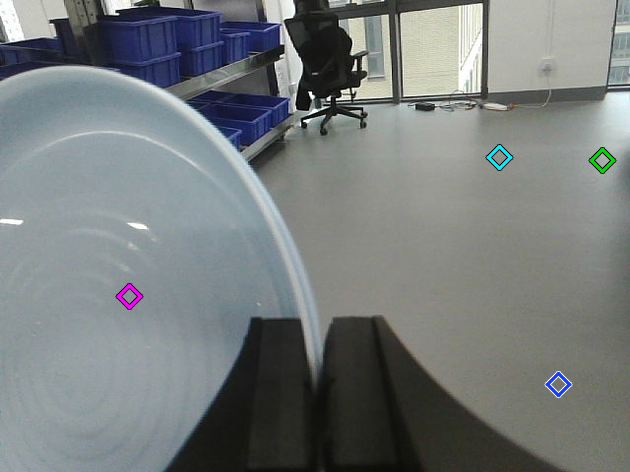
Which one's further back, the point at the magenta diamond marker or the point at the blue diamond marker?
The point at the blue diamond marker is further away.
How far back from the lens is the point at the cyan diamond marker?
Estimated at 3.01 meters.
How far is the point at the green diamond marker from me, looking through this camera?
The point at the green diamond marker sits about 2.74 meters away.
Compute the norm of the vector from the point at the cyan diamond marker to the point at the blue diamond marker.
Around 1.91 meters.
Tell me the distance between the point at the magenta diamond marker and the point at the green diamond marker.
About 3.07 meters apart.
